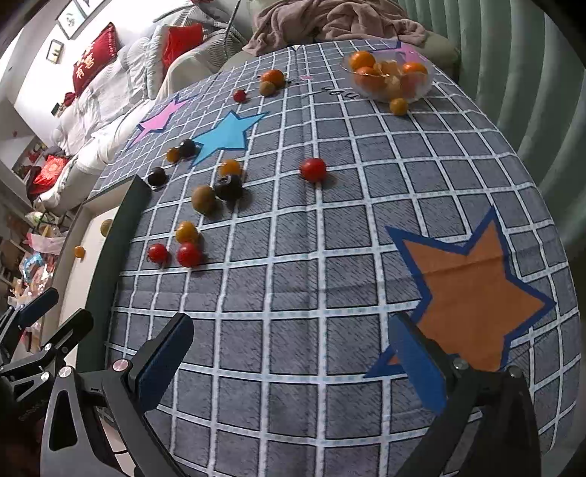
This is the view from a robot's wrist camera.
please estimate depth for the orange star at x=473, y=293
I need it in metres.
The depth is 0.119 metres.

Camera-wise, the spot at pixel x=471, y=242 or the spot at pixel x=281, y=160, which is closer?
The spot at pixel x=471, y=242 is nearer the lens.

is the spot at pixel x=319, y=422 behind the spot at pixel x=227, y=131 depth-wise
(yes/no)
no

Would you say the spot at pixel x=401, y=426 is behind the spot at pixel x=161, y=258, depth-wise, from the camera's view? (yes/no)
no

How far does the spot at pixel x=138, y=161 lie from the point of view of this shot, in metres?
Close to 0.357 metres.

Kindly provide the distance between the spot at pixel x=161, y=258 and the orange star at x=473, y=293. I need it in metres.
About 0.263 metres apart.

